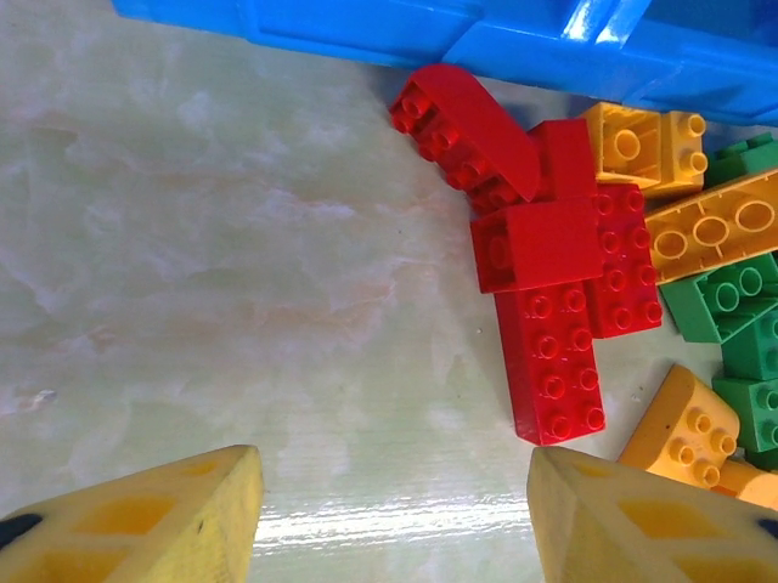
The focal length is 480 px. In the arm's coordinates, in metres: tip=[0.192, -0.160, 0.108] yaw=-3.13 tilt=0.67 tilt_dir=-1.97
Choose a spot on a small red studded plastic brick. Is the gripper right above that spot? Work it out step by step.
Small red studded plastic brick: at (543, 322)
Spot straight below the gripper: (323, 389)
Error right in the picture ≈ 0.083 m
Error up in the picture ≈ 0.026 m
Picture right, in the arm's axes = (cos(yaw), sin(yaw)) = (cos(-3.13), sin(-3.13)) = (-1.000, -0.012)
Picture up, in the arm's axes = (-sin(yaw), cos(yaw)) = (0.012, -1.000)
Move = error right × picture right + error up × picture up = 0.083 × (-1.000, -0.012) + 0.026 × (0.012, -1.000) = (-0.083, -0.027) m
Goal = tip + move = (0.192, -0.160) + (-0.083, -0.027) = (0.109, -0.187) m
Length of the move = √((-0.083)² + (-0.027)²) = 0.087 m
Lined up (within 0.02 m)? 0.087 ≥ 0.02, so no
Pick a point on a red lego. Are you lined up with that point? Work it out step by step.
Red lego: at (625, 306)
Spot straight below the gripper: (323, 389)
Error right in the picture ≈ 0.122 m
Error up in the picture ≈ 0.034 m
Picture right, in the arm's axes = (cos(yaw), sin(yaw)) = (cos(-3.13), sin(-3.13)) = (-1.000, -0.012)
Picture up, in the arm's axes = (-sin(yaw), cos(yaw)) = (0.012, -1.000)
Move = error right × picture right + error up × picture up = 0.122 × (-1.000, -0.012) + 0.034 × (0.012, -1.000) = (-0.122, -0.035) m
Goal = tip + move = (0.192, -0.160) + (-0.122, -0.035) = (0.070, -0.195) m
Length of the move = √((-0.122)² + (-0.035)²) = 0.127 m
Lined up (within 0.02 m)? 0.127 ≥ 0.02, so no
